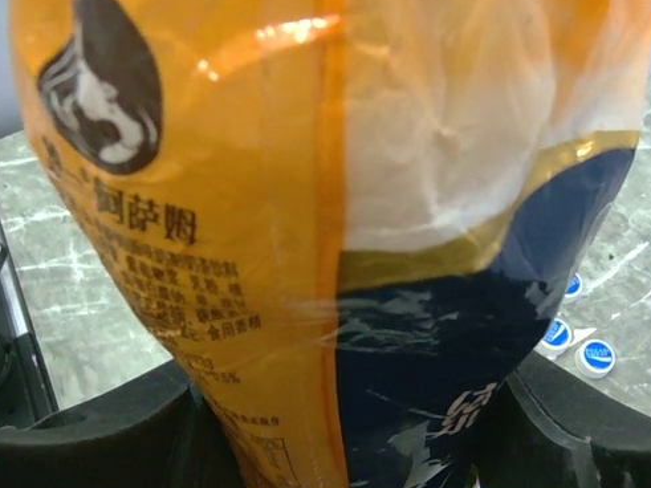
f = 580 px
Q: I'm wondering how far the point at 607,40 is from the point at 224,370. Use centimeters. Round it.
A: 6
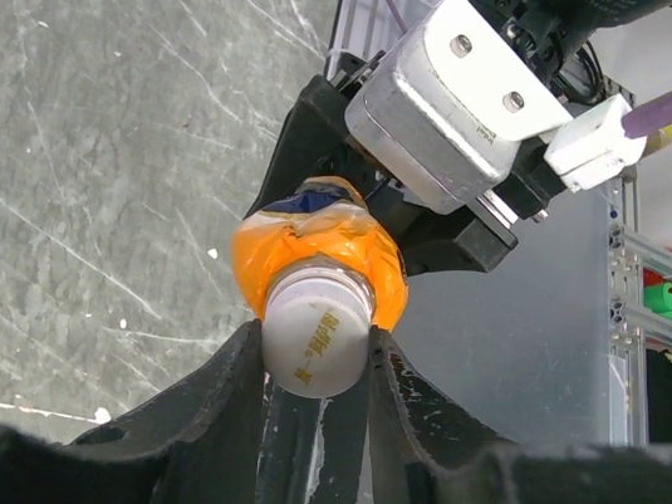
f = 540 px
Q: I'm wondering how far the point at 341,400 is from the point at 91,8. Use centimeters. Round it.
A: 46
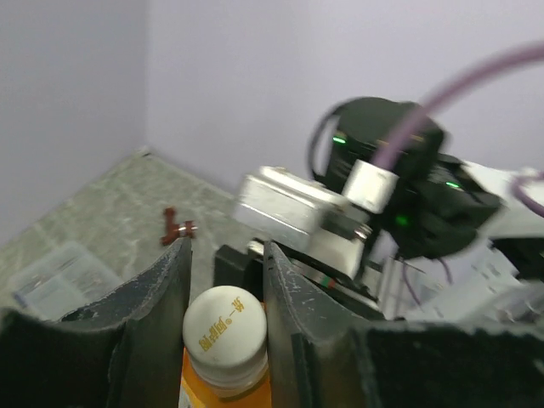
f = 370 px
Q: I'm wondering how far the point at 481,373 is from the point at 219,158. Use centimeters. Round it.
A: 93
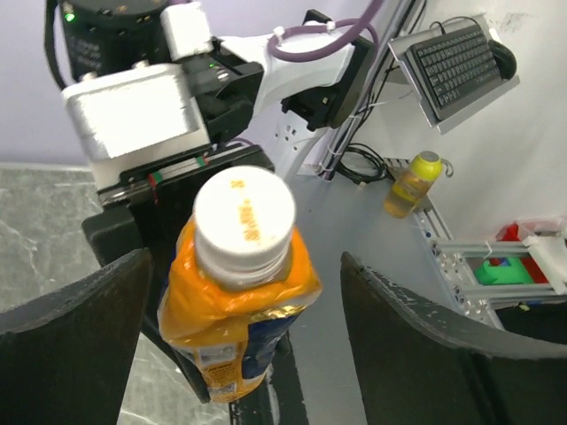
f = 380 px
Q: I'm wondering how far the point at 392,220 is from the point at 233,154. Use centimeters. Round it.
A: 81
